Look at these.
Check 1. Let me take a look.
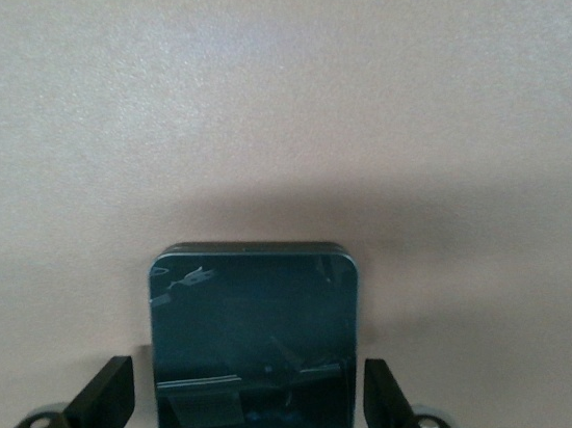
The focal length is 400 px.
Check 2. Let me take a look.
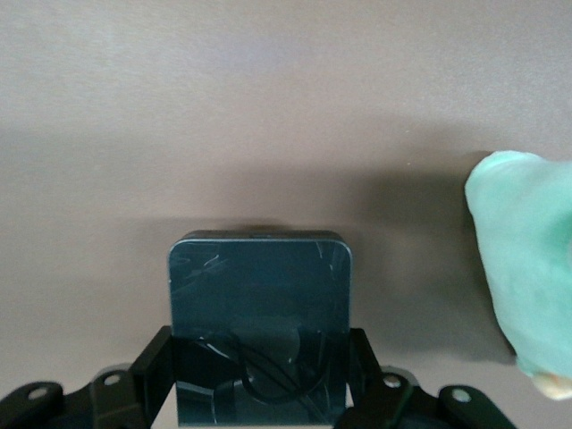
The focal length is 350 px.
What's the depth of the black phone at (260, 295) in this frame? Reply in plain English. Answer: The camera is 136 mm from the black phone at (260, 295).
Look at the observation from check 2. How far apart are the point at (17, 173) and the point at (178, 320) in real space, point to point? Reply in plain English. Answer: Somewhere around 114 mm.
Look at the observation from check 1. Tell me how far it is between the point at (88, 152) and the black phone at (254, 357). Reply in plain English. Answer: Roughly 95 mm.
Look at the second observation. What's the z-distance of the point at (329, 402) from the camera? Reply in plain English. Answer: Its depth is about 143 mm.
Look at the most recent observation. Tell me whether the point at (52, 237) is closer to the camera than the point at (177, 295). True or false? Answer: false
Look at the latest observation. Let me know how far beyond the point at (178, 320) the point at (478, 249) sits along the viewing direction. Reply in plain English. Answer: About 57 mm further away.
